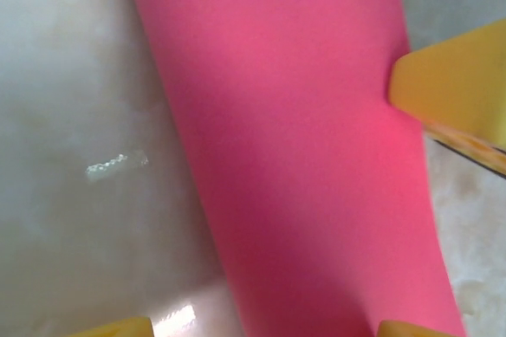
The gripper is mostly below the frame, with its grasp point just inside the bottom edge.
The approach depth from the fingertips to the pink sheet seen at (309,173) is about 0.6 inches.
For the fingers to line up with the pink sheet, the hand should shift 0.4 inches right.
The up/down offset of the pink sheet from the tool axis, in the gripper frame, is 1.6 inches up.
